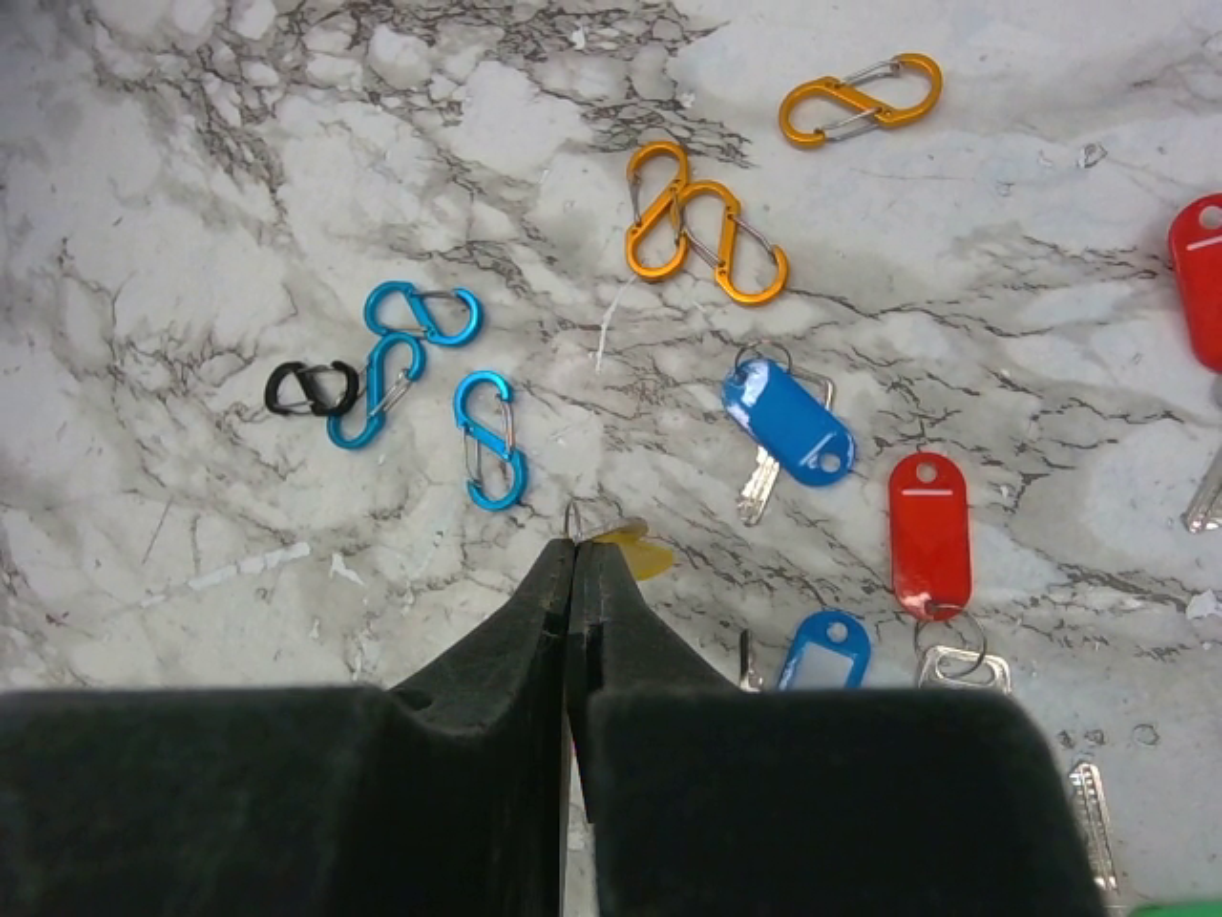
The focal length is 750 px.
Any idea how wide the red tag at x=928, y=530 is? 2.2 cm
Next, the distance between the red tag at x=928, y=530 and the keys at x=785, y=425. 5.2 cm
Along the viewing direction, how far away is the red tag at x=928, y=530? 21.7 cm
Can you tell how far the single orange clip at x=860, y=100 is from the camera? 24.4 cm
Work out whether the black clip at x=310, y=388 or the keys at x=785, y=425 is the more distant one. The black clip
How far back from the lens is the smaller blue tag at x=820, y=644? 22.4 cm
